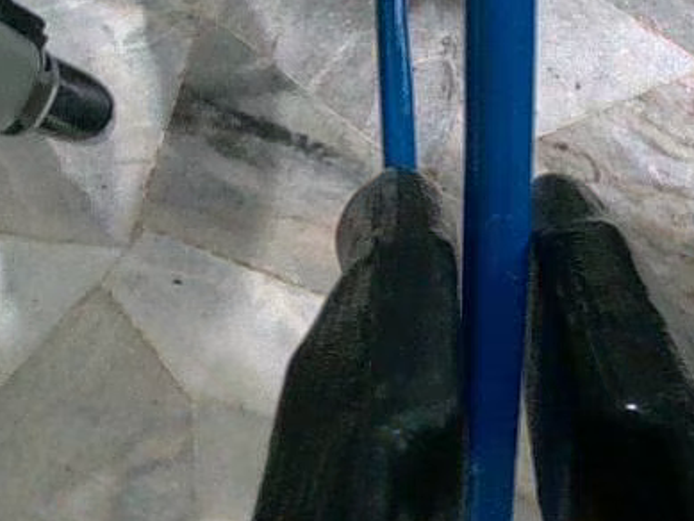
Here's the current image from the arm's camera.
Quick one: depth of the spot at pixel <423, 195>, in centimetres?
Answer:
Somewhere near 9.0 centimetres.
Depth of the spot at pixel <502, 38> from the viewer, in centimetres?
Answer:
Roughly 7.1 centimetres from the viewpoint.
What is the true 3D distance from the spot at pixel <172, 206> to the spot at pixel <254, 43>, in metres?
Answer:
Around 0.192 metres.
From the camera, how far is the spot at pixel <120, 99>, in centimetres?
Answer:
That's 75.7 centimetres.
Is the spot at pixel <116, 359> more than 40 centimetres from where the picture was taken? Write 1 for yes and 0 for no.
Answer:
1
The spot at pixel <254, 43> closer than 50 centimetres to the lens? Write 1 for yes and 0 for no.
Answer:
0
